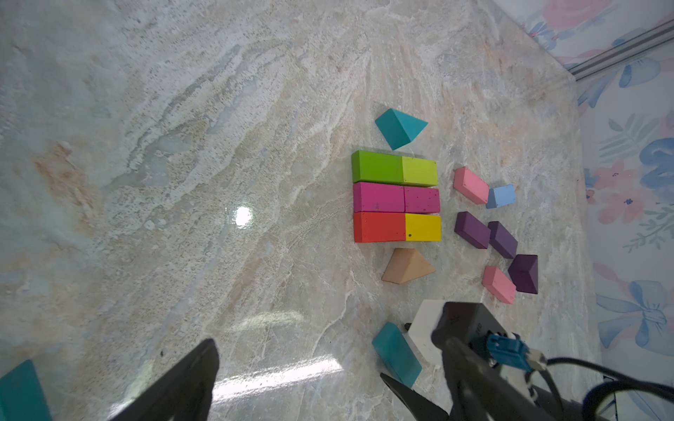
Q: Determine if the end effector, advanced 20 in along its pointing direction, would still be short of the pink brick at (469,183). Write 1 for yes and 0 for no.
A: 0
Q: Hey, is the teal triangle block at (413,125) within 20 in of your fingertips right now? Write 1 for yes and 0 for no.
A: 1
Q: In this wrist-cam shot, is the pink brick at (469,183) on the left or the right side of the fingers? Reply in plain English.
A: I'm going with right.
